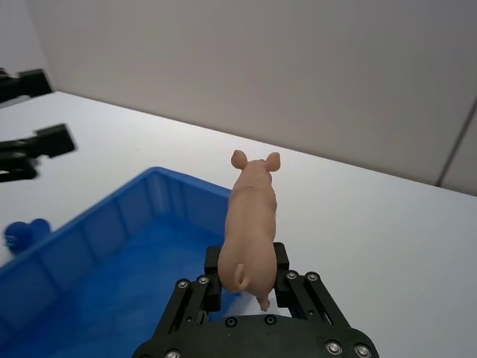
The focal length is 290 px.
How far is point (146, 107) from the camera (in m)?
0.686
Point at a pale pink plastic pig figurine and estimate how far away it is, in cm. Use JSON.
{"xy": [250, 209], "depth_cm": 16.2}
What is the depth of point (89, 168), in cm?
50.6
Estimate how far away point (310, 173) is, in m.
0.485
